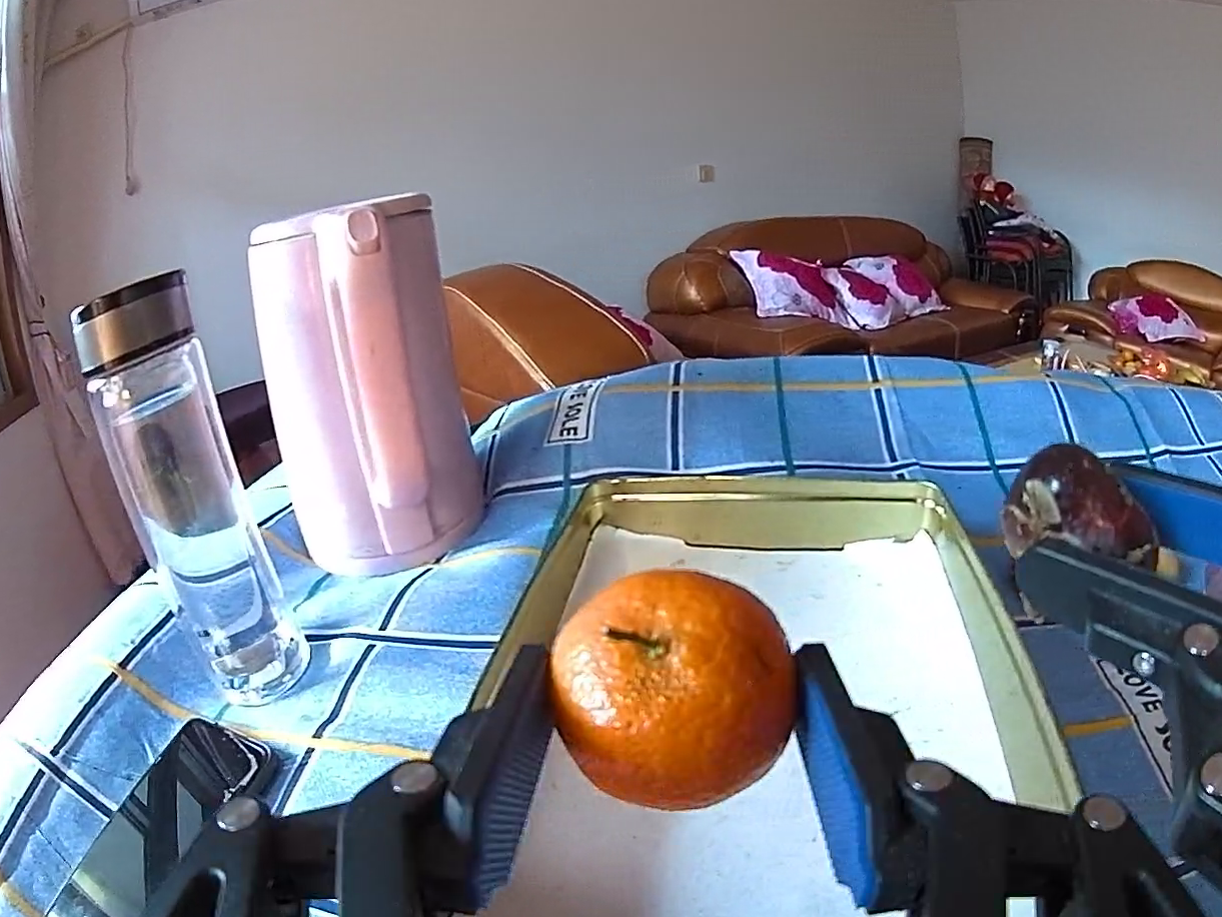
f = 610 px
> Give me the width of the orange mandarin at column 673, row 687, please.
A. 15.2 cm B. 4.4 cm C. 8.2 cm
B. 4.4 cm
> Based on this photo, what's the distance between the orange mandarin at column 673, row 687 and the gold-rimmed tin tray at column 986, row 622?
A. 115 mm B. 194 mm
B. 194 mm
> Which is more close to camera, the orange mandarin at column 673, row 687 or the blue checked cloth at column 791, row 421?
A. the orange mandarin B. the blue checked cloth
A. the orange mandarin
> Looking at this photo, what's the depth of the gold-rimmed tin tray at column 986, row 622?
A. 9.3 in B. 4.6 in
A. 9.3 in
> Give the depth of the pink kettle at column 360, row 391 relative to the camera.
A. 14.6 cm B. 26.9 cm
B. 26.9 cm
